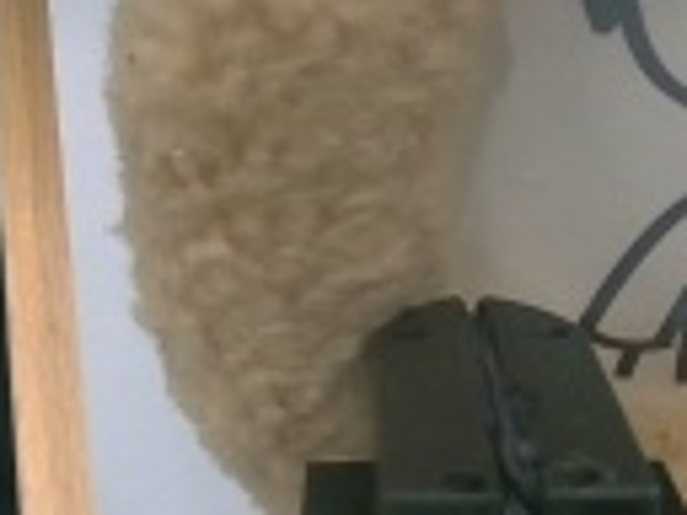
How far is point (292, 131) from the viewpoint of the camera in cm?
9.5

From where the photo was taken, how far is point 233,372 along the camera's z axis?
111 mm

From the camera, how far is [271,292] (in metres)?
0.10

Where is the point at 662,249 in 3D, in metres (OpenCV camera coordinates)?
(0.036, -0.001, 0.132)

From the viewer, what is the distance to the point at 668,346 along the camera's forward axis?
0.455 ft

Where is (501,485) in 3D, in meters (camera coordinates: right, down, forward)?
(0.011, 0.016, 0.080)

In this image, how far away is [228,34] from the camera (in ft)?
0.30

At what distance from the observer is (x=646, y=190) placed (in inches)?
5.05

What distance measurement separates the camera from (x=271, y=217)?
9.9 cm

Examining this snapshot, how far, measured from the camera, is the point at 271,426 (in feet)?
0.37

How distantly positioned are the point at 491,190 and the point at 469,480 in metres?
0.05

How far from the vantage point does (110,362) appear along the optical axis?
165 millimetres

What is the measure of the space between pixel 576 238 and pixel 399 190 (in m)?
0.04

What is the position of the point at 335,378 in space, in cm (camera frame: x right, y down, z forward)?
(-0.1, 1.2, 11.2)
